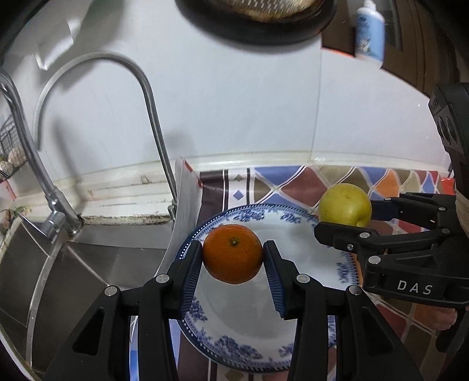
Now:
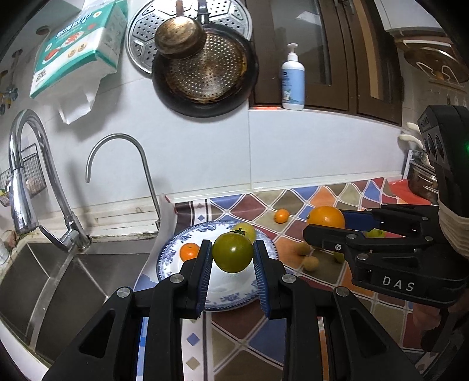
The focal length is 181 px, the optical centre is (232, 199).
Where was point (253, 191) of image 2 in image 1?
[313, 163]
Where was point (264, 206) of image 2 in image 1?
[325, 187]
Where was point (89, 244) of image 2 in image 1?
[81, 228]
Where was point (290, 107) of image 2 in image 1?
[368, 61]
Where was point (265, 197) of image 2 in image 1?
[329, 175]
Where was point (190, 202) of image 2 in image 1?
[225, 172]
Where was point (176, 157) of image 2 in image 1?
[205, 102]
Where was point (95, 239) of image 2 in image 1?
[89, 219]
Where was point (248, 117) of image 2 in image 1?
[320, 57]
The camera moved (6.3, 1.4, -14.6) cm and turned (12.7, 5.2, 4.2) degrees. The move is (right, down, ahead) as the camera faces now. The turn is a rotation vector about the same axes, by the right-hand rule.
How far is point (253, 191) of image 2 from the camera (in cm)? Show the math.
Match in image 1: (313, 163)
Lens distortion: too large to triangulate
Depth by eye ≈ 45.5 cm
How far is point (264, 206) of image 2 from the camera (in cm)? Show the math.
Match in image 1: (325, 187)
Lens distortion: too large to triangulate
Depth by eye ≈ 45.8 cm
